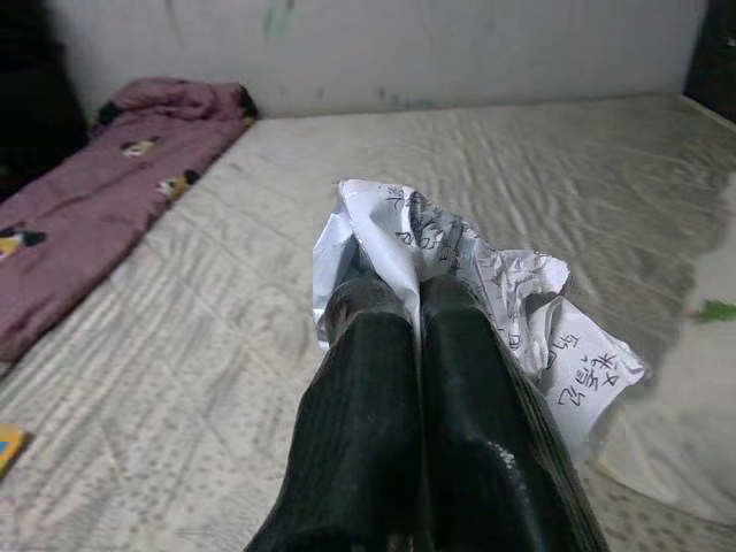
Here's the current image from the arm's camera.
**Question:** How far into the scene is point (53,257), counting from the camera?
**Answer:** The camera is 33.1 in from point (53,257).

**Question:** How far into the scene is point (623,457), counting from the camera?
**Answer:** The camera is 17.5 in from point (623,457).

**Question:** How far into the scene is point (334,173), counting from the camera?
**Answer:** The camera is 41.2 in from point (334,173).

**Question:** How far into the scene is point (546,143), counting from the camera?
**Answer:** The camera is 42.6 in from point (546,143).

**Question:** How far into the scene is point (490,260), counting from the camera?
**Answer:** The camera is 4.8 in from point (490,260).

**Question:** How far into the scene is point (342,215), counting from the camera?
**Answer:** The camera is 4.1 in from point (342,215).

